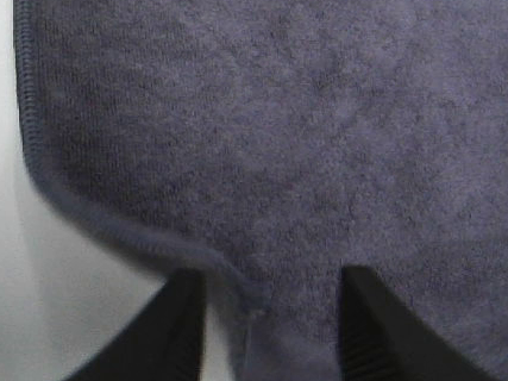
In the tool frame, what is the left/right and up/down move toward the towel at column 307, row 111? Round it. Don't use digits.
right by two centimetres, then up by zero centimetres
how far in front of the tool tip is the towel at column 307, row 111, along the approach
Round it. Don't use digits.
thirteen centimetres
